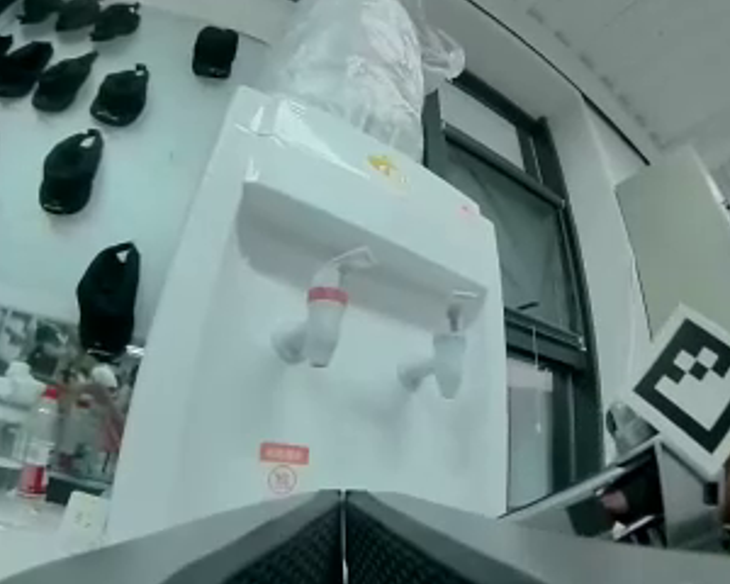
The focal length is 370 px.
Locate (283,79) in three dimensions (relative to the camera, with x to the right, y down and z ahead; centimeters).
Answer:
(-9.4, -25.8, 40.3)

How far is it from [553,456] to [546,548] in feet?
5.555

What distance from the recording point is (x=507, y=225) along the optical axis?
1524 millimetres

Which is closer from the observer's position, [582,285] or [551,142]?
[582,285]

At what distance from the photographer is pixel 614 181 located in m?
1.652

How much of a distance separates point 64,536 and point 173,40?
1454 mm

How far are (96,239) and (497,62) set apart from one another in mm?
2102

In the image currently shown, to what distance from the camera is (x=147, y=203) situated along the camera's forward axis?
84.8 cm

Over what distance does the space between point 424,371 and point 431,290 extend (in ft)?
0.247

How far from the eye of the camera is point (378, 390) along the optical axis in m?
0.276

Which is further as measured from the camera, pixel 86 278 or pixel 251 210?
pixel 86 278

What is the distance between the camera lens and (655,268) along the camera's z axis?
133.2cm

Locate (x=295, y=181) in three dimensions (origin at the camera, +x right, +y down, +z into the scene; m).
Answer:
(-0.048, -0.078, 0.249)

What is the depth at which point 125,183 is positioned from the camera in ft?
2.733

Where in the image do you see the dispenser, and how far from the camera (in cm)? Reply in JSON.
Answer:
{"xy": [329, 349], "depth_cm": 21.0}

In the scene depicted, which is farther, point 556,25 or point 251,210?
point 556,25

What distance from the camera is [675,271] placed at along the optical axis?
1254mm

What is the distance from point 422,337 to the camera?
321mm
